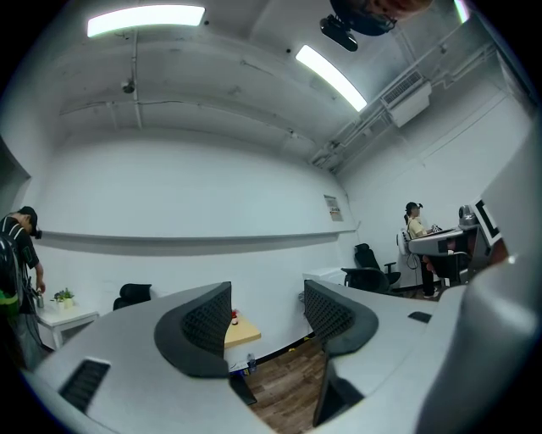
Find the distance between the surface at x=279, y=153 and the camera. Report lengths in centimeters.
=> The depth is 230.0 cm.
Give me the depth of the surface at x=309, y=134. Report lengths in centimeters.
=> 216.0 cm, roughly.
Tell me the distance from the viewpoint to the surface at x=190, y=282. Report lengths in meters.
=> About 1.062 m from the camera.
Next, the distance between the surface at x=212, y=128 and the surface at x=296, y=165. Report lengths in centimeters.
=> Looks like 163.9 cm.
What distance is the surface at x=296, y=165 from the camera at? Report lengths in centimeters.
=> Looks like 240.0 cm.
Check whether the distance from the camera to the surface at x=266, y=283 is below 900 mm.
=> nope
